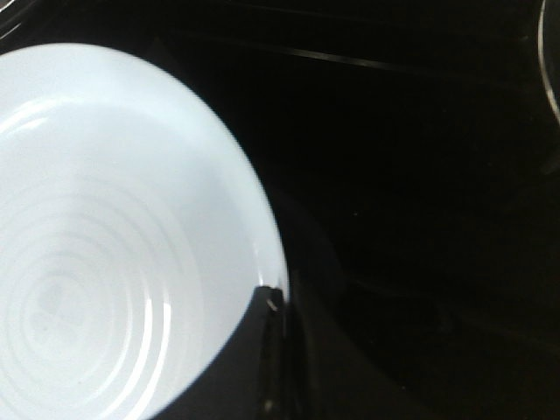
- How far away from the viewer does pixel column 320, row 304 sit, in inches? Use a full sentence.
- Pixel column 320, row 304 has a depth from the camera of 3.9 inches.
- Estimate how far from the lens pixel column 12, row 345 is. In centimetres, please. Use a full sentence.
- Pixel column 12, row 345 sits 14.8 centimetres from the camera.
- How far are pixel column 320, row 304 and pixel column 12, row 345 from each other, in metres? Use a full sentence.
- Pixel column 320, row 304 and pixel column 12, row 345 sit about 0.115 metres from each other.
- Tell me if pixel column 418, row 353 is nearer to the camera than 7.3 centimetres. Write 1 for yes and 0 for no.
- 0
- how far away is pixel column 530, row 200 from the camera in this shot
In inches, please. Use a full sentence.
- From where the picture was taken, pixel column 530, row 200 is about 6.4 inches away.
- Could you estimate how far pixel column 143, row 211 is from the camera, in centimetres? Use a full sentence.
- The distance from the camera to pixel column 143, row 211 is 14.5 centimetres.
